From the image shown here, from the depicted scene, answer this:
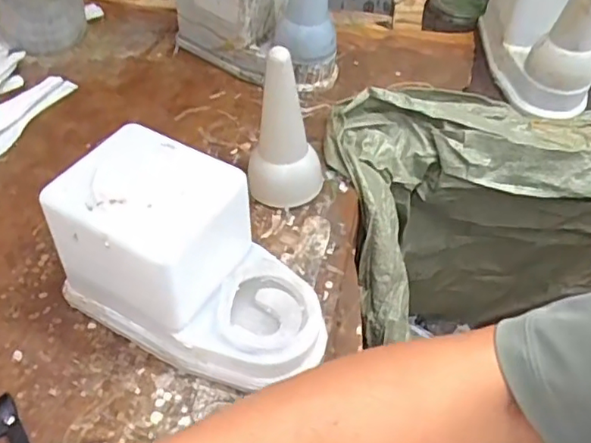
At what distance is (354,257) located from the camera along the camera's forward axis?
0.591 metres

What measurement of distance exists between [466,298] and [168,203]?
0.565 m

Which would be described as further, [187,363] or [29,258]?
[29,258]

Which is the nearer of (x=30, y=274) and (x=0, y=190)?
(x=30, y=274)

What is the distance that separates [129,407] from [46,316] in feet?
0.354

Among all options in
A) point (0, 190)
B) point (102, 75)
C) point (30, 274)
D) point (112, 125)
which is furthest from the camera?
point (102, 75)

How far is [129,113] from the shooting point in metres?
0.641

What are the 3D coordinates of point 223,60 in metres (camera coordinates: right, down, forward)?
(-0.084, -0.187, 0.692)

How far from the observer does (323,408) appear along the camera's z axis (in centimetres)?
29.5

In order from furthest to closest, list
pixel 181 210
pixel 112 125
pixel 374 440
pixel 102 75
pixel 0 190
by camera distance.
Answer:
pixel 102 75 > pixel 112 125 > pixel 0 190 > pixel 181 210 > pixel 374 440

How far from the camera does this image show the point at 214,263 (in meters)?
0.408

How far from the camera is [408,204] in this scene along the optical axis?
64.1 centimetres

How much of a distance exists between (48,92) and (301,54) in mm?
279

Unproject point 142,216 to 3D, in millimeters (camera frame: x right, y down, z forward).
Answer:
(-100, -3, 387)

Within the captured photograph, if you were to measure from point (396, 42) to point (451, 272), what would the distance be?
12.11 inches

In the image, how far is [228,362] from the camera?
1.359ft

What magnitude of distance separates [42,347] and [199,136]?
10.49 inches

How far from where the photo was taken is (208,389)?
42.9 cm

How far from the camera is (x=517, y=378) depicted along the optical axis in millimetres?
305

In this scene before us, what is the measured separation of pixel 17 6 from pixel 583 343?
0.665 metres

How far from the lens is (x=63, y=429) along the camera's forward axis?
1.322 ft

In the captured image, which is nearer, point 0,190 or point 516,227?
point 0,190

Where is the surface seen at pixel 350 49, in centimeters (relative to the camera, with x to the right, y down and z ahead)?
(6.6, -20.8, 72.3)
